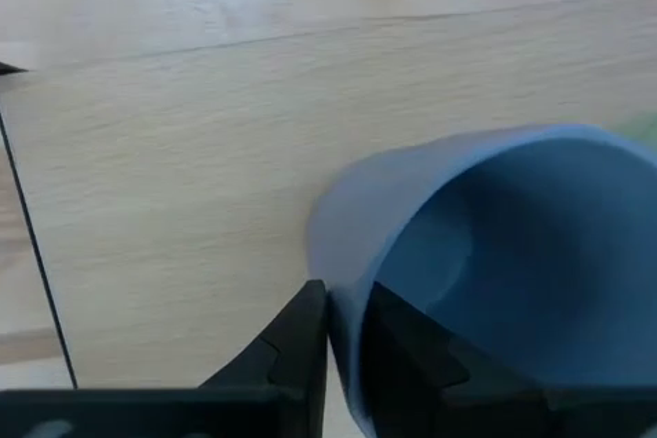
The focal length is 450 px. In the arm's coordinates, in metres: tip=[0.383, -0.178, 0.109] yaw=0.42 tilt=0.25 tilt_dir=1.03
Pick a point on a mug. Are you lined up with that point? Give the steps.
Mug: pixel (530, 229)
Spot straight below the gripper: (272, 215)
Offset right in the image ≈ 0.075 m
Offset up in the image ≈ 0.008 m, ignoring height (the point only appears below the landing spot because of the viewpoint)
Image right, in the arm's axes = (cos(yaw), sin(yaw)) = (cos(0.42), sin(0.42)) = (0.913, 0.408)
Image up, in the arm's axes = (-sin(yaw), cos(yaw)) = (-0.408, 0.913)
Move = offset right · image right + offset up · image up = 0.075 · (0.913, 0.408) + 0.008 · (-0.408, 0.913) = (0.065, 0.038) m
New position = tip + move = (0.383, -0.178) + (0.065, 0.038) = (0.448, -0.140) m
Distance to move = √(0.065² + 0.038²) = 0.075 m
Lined up (within 0.02 m)? 0.075 ≥ 0.02, so no
